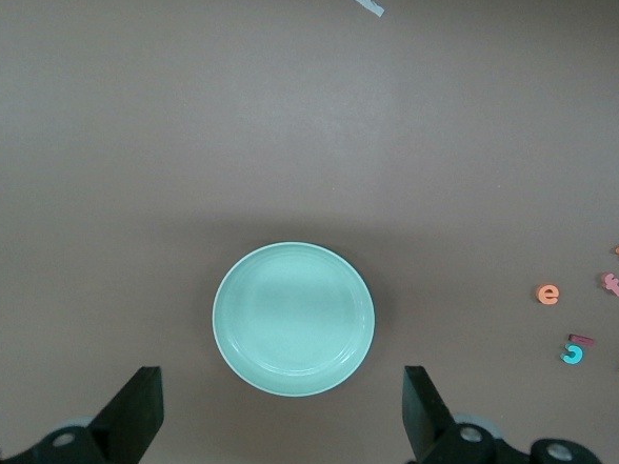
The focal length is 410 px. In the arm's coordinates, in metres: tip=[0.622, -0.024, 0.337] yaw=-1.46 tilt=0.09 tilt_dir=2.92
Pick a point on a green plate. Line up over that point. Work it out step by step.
Green plate: pixel (293, 310)
Spot straight below the gripper: (309, 224)
Error right in the image ≈ -0.021 m
Error up in the image ≈ -0.109 m
Image right, in the arm's axes = (cos(yaw), sin(yaw)) = (cos(-1.46), sin(-1.46)) = (0.111, -0.994)
Image up, in the arm's axes = (-sin(yaw), cos(yaw)) = (0.994, 0.111)
Move = error right × image right + error up × image up = -0.021 × (0.111, -0.994) + (-0.109) × (0.994, 0.111) = (-0.111, 0.009) m
Goal = tip + move = (0.622, -0.024) + (-0.111, 0.009) = (0.511, -0.015) m
Length of the move = √((-0.111)² + 0.009²) = 0.111 m
Lined up already (within 0.02 m)? 0.111 ≥ 0.02, so no
